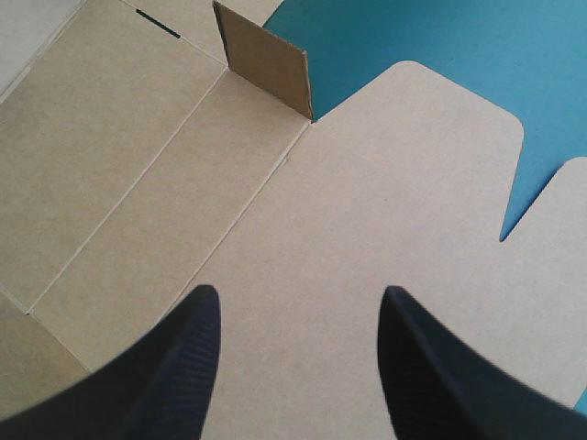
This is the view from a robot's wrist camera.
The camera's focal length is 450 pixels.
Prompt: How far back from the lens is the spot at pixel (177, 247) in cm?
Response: 38.7 cm.

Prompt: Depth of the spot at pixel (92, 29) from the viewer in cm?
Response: I'd estimate 45.4 cm.

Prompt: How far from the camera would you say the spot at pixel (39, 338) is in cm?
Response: Maybe 38.2 cm.

